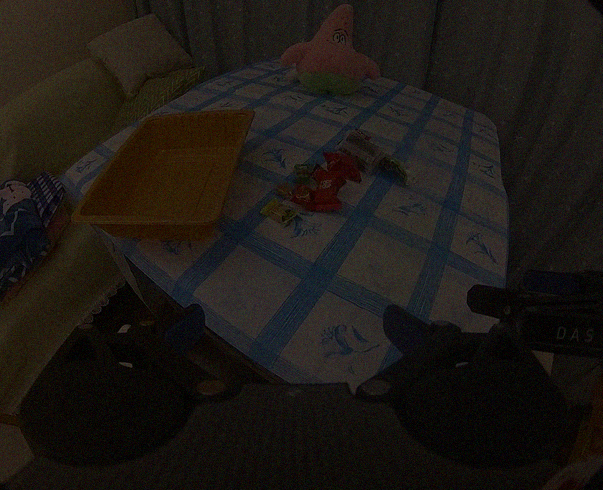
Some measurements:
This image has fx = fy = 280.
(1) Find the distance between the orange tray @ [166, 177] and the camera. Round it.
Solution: 17 inches
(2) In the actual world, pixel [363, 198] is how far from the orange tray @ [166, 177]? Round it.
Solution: 12 inches
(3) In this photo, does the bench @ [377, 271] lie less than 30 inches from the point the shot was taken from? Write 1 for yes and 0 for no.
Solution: 1
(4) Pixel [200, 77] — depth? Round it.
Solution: 42 inches
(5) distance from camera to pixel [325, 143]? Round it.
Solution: 19 inches
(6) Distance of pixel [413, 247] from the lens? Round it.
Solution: 13 inches
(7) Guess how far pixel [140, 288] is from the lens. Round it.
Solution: 28 inches
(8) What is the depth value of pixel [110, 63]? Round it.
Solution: 36 inches
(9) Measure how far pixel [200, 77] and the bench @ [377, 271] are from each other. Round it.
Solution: 47 inches
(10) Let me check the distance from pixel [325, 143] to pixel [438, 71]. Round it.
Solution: 24 inches
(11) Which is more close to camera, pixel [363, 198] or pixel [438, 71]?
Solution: pixel [363, 198]
